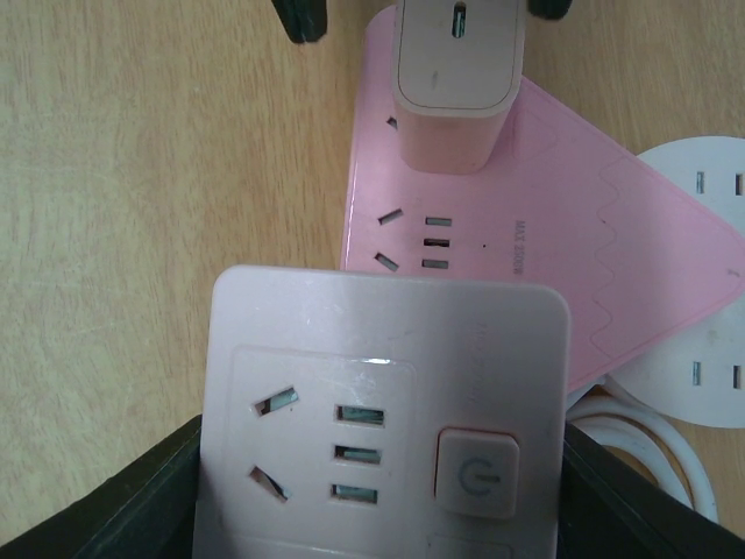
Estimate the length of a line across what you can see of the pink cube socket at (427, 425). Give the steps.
Physical span ≈ 5.7 cm
Edges: (204, 411), (563, 434)
Span in pixels = √((563 − 204)² + (434 − 411)²) = 360 px
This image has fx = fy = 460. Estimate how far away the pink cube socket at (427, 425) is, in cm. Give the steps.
Distance from the camera = focal length × physical span ÷ span in pixels = 460 × 5.7 ÷ 360 = 7.3 cm
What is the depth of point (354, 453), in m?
0.073
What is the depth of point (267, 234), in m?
0.163
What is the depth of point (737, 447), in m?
0.197
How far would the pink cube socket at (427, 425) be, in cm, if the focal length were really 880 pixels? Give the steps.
Distance from the camera = focal length × physical span ÷ span in pixels = 880 × 5.7 ÷ 360 = 13.9 cm
